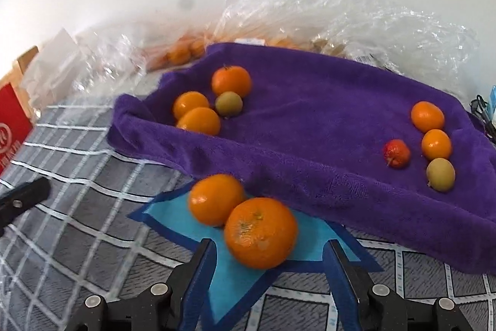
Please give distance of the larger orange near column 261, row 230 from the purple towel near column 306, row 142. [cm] They're about 10.4 centimeters apart.
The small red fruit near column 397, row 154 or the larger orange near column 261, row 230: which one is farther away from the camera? That would be the small red fruit.
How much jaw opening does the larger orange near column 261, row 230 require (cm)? Roughly 3.8 centimeters.
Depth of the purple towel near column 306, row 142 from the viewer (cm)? It's 19.6 centimeters away.
